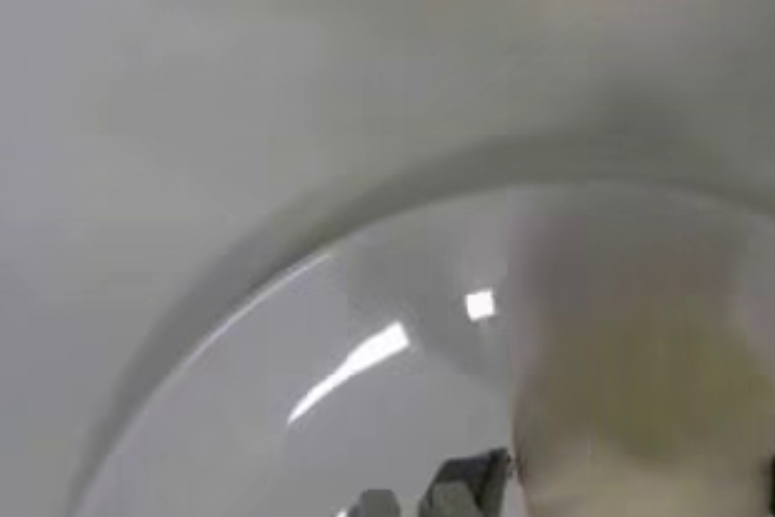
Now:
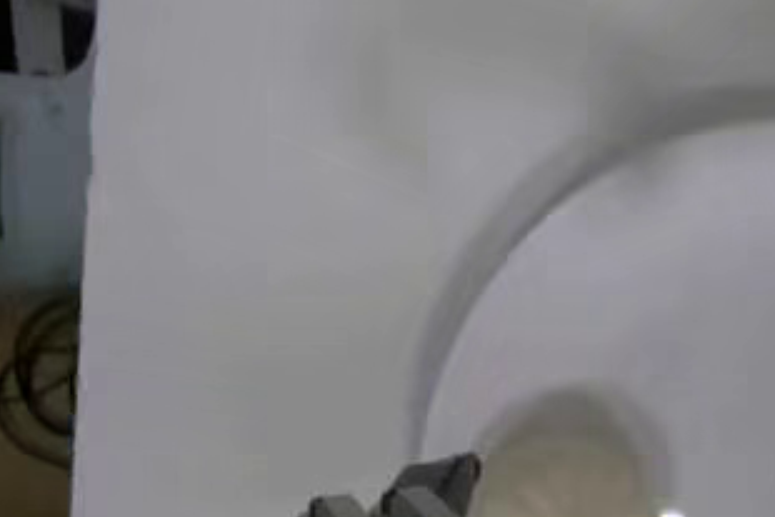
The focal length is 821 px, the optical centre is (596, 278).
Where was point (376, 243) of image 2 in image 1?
out of view
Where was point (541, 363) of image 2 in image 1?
out of view
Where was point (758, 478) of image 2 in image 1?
out of view
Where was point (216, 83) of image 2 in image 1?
out of view
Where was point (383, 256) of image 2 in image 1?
[9, 399]
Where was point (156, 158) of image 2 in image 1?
out of view
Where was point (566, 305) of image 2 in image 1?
[249, 460]
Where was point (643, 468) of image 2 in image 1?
out of view
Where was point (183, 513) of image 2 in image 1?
out of view
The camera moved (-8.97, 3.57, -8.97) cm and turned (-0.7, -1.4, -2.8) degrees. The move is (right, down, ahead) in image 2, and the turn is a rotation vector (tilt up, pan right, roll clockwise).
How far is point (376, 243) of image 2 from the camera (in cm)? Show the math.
Match in image 1: out of view, so can't triangulate
Depth ≈ 35.0 cm
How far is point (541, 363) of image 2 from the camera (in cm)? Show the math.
Match in image 1: out of view, so can't triangulate
Depth ≈ 34.1 cm
